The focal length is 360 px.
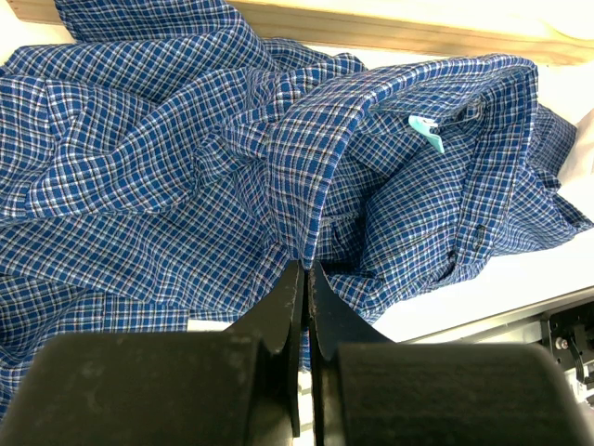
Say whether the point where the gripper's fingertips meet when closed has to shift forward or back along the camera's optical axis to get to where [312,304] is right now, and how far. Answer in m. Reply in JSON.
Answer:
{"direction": "back", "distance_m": 0.050}

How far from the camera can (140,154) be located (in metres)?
0.206

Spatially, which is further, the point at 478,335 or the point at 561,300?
the point at 561,300

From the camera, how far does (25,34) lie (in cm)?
23.0

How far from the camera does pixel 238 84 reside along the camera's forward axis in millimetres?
229

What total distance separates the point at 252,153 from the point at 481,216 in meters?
0.149

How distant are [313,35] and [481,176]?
0.172m

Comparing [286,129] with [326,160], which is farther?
[286,129]

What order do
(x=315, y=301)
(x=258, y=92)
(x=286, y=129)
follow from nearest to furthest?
(x=315, y=301), (x=286, y=129), (x=258, y=92)

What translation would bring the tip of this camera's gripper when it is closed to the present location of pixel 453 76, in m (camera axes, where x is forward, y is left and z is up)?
(0.017, -0.069, 0.087)

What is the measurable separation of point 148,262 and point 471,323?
31.9cm

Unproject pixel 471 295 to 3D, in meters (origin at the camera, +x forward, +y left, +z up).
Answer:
(0.372, -0.175, -0.075)

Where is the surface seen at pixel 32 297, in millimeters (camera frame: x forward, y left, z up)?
(211, 159, -44)

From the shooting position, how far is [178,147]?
0.221m

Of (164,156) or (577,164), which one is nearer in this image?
(164,156)

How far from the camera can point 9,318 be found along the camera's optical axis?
20.9 cm

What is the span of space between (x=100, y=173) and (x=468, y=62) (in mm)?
191

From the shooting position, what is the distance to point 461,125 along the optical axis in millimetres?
237

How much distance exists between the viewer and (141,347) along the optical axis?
0.112 feet

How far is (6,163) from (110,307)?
0.097 metres

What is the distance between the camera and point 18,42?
228 mm

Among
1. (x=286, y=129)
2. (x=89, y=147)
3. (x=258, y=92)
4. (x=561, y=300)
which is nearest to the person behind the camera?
(x=286, y=129)

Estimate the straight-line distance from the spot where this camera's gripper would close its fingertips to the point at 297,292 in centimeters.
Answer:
4.0

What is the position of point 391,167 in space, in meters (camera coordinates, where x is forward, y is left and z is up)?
(0.254, -0.063, 0.039)

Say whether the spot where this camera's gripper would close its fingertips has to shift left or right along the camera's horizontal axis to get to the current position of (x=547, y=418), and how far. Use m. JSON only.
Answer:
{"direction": "right", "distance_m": 0.019}

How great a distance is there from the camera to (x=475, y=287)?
0.375 meters

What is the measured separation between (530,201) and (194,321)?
0.272 m
